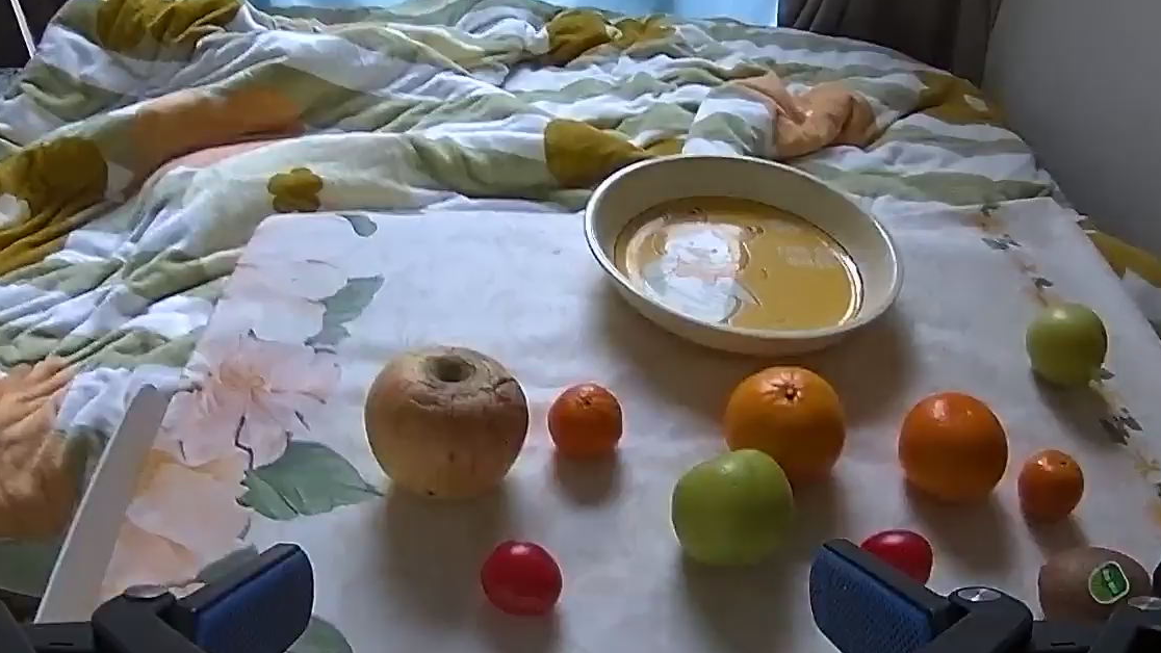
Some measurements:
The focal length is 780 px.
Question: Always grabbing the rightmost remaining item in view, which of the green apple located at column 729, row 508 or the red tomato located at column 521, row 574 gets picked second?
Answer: the red tomato

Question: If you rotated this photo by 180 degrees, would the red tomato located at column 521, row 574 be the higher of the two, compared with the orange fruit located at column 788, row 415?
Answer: yes

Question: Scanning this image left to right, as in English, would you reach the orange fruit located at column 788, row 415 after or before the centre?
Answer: after

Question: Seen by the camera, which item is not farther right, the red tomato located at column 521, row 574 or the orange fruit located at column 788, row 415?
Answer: the red tomato

